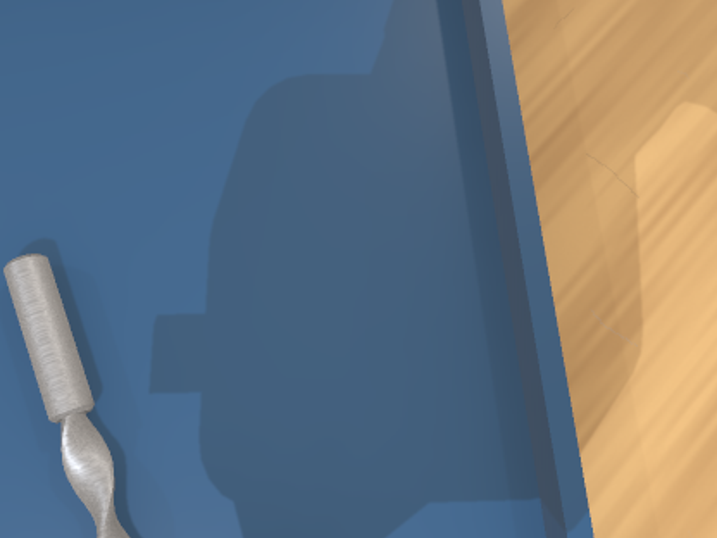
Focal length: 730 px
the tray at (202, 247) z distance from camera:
17.5cm
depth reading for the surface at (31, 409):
16.2cm
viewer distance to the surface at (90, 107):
17.9cm
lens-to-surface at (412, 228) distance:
18.2cm
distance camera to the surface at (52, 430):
16.1cm
